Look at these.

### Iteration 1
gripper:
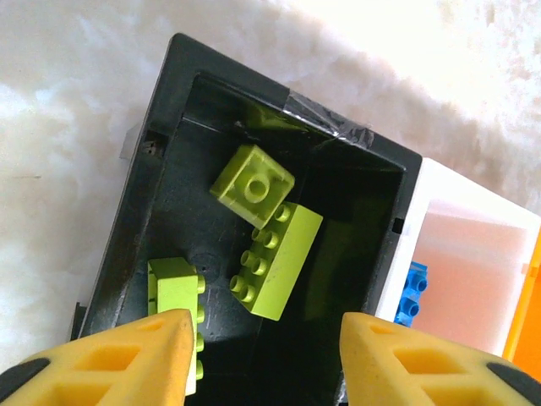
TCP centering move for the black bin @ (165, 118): left: 32 mm, then up: 51 mm
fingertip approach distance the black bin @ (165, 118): 34 mm

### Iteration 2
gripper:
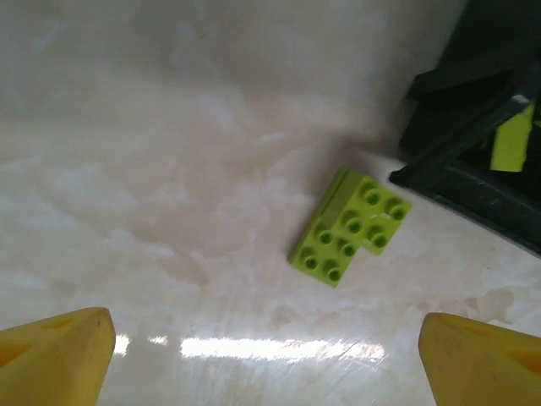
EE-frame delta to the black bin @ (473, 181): right: 100 mm, then up: 13 mm, then forward: 80 mm
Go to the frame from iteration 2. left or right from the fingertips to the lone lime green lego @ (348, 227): right

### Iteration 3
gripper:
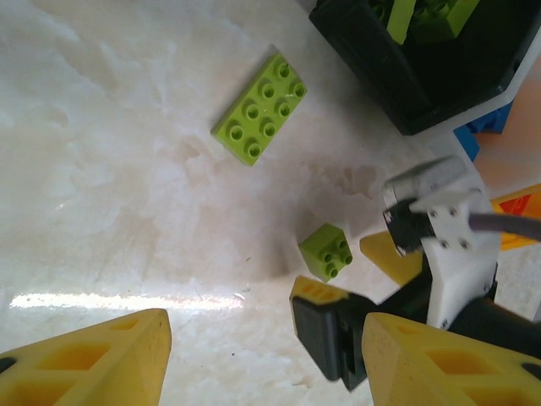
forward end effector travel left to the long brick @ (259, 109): 137 mm
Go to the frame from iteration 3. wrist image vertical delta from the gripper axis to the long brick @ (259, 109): up: 36 mm
